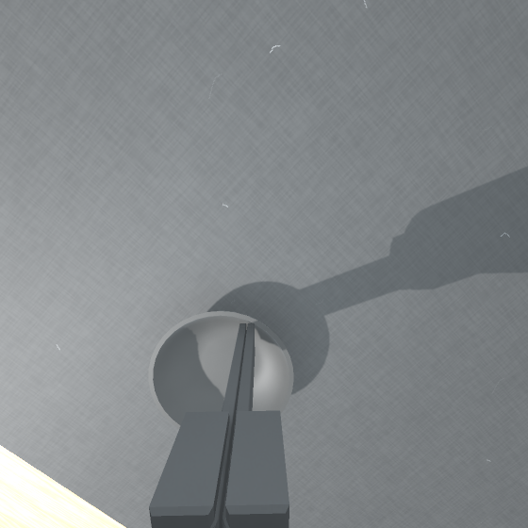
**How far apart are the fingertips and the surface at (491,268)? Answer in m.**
0.192 m

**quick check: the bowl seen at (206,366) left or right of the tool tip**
Left

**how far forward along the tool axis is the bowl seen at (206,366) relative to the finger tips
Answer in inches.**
0.5 in

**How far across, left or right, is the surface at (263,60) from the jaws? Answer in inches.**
Right 0.4 in

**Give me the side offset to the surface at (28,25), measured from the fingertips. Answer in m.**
Left 0.132 m

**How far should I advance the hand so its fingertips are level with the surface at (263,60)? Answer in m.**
0.025 m

